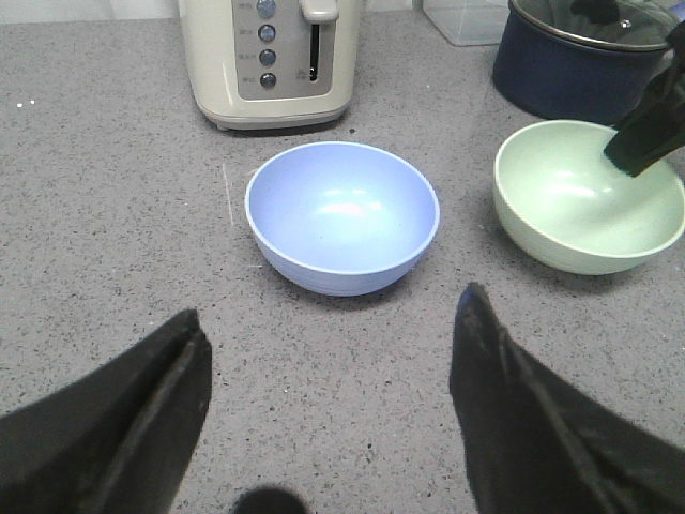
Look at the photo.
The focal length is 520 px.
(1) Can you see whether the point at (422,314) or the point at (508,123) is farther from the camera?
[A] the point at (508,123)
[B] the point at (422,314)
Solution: [A] the point at (508,123)
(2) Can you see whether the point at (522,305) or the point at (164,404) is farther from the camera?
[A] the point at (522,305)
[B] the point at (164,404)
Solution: [A] the point at (522,305)
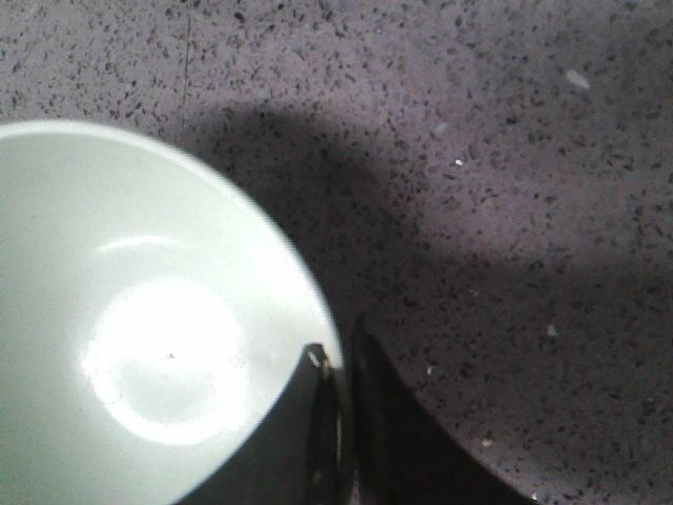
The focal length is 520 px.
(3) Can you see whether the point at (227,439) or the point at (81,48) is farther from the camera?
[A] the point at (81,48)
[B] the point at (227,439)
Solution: [A] the point at (81,48)
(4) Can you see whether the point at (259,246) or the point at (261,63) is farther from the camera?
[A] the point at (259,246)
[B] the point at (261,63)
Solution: [B] the point at (261,63)
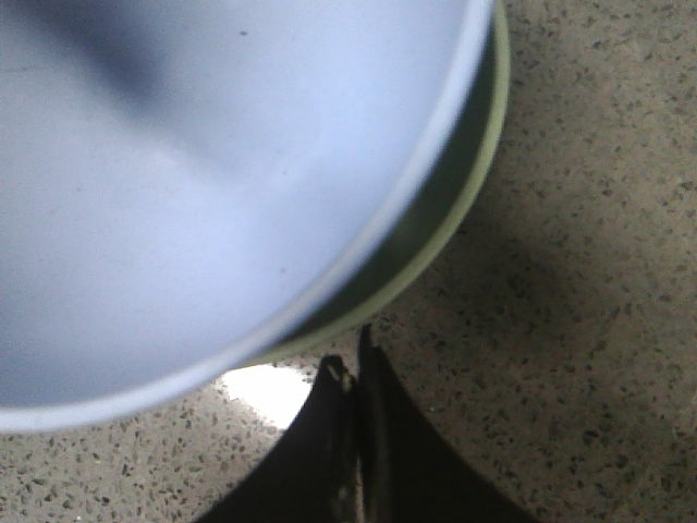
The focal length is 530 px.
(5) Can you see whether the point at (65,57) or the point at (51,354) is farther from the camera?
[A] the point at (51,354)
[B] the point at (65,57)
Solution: [B] the point at (65,57)
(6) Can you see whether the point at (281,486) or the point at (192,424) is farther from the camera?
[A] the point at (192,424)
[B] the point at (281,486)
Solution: [A] the point at (192,424)
